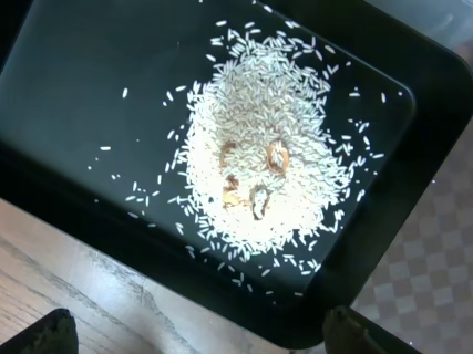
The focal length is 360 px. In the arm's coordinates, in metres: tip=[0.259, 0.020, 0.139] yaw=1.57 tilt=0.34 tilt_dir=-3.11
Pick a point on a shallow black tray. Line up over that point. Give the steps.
Shallow black tray: at (19, 142)
Where the gripper would land: (199, 224)
Offset right in the picture ≈ -0.122 m
Offset up in the picture ≈ 0.055 m
Picture right, in the arm's axes = (cos(yaw), sin(yaw)) = (cos(1.57), sin(1.57)) = (0.001, 1.000)
Picture up, in the arm's axes = (-sin(yaw), cos(yaw)) = (-1.000, 0.001)
Move = offset right × picture right + offset up × picture up = -0.122 × (0.001, 1.000) + 0.055 × (-1.000, 0.001) = (-0.055, -0.122) m
Target = tip + move = (0.259, 0.020) + (-0.055, -0.122) = (0.204, -0.102) m
Length of the move = √((-0.055)² + (-0.122)²) = 0.134 m
Already lined up (within 0.02 m)? 0.134 ≥ 0.02, so no
